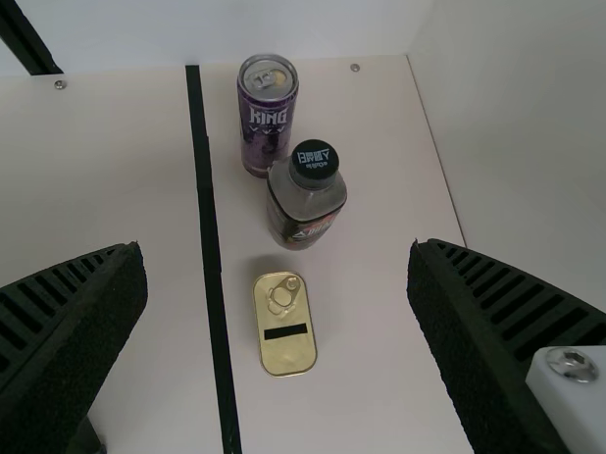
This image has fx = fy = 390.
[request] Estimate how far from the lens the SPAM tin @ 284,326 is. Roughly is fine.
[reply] Estimated at 38 cm.
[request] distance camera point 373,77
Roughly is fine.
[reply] About 56 cm.
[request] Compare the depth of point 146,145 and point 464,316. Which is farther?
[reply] Point 146,145 is the farther one.
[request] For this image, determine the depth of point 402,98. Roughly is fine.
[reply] 55 cm, roughly.
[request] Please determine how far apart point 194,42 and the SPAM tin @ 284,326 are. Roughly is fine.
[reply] Close to 37 cm.
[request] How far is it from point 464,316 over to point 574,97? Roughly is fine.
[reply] That's roughly 33 cm.
